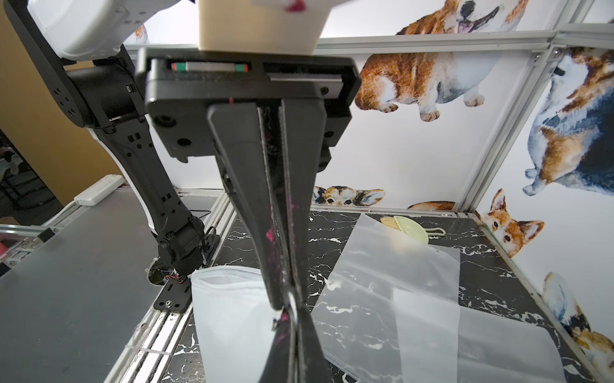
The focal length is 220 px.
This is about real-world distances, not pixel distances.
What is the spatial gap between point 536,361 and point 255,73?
0.587 metres

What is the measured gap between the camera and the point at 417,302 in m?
0.441

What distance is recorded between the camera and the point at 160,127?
0.082 meters

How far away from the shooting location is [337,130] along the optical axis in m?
0.119

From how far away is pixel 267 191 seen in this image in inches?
3.14

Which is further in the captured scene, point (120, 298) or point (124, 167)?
point (120, 298)

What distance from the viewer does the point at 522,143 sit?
0.515 metres

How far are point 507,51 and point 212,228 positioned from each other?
0.798 m

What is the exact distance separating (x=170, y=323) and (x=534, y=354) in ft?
2.173

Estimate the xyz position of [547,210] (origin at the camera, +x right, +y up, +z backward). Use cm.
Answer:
(52.9, -3.1, -45.5)

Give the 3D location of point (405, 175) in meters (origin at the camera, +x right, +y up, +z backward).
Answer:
(0.330, 0.055, -0.662)

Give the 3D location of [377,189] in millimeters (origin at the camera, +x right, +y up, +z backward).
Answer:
(261, 13, -706)

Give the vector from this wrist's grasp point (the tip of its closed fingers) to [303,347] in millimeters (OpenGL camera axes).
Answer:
(1, 5, 27)

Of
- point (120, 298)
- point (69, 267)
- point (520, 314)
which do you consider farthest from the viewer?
point (69, 267)

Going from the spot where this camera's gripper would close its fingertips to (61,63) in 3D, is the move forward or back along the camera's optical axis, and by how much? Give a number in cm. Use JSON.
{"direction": "forward", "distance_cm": 14.1}

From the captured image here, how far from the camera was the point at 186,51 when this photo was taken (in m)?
0.081

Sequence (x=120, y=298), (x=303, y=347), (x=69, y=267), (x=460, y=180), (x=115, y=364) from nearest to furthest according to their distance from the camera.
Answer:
1. (x=303, y=347)
2. (x=115, y=364)
3. (x=120, y=298)
4. (x=69, y=267)
5. (x=460, y=180)

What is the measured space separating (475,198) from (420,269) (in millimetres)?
340

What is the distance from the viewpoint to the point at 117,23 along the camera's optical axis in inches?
7.36

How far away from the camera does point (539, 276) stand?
0.468m

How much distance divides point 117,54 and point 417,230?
27.21 inches

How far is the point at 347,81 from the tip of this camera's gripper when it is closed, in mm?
105

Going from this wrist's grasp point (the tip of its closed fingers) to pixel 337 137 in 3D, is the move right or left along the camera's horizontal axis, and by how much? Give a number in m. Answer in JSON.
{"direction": "right", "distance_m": 0.022}

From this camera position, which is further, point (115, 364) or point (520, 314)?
point (520, 314)

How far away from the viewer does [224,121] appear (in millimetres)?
77

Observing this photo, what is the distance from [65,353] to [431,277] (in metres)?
0.737

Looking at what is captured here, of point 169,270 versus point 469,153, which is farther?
point 469,153
